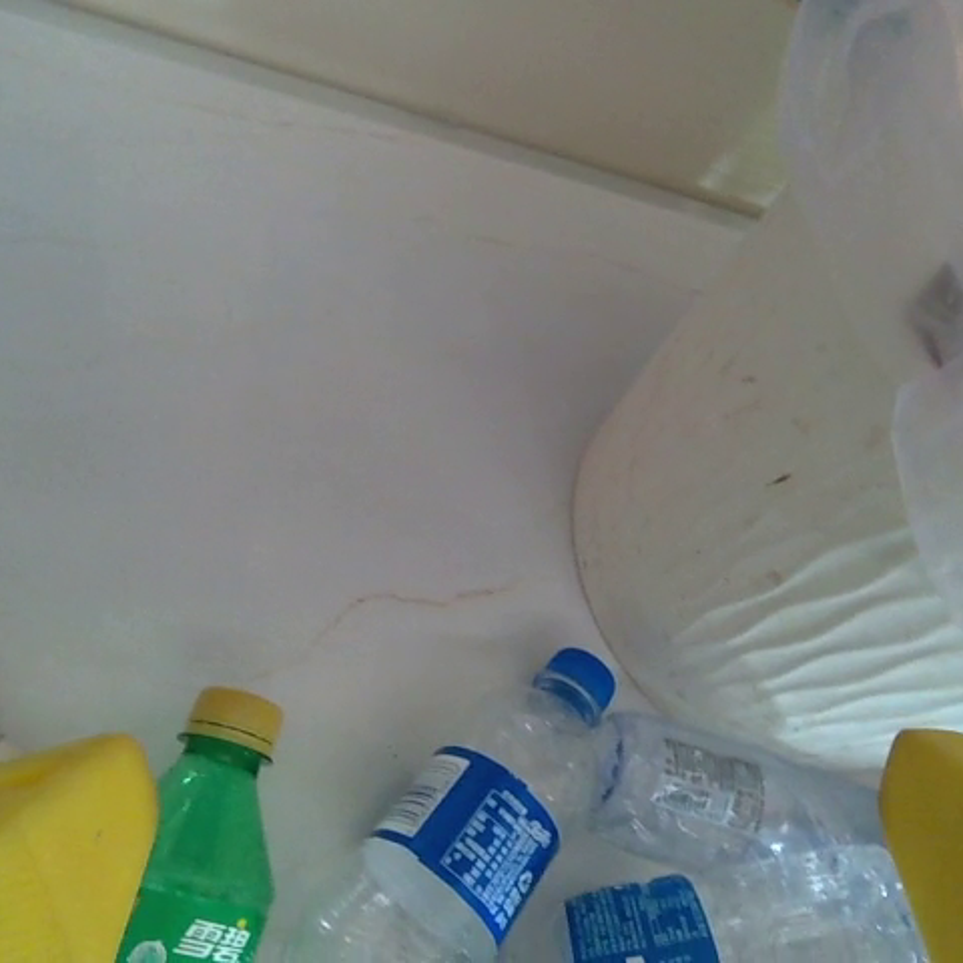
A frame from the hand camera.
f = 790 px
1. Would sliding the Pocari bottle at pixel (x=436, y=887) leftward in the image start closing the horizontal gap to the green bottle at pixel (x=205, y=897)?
yes
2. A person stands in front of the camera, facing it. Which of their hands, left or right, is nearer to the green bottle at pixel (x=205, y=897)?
right
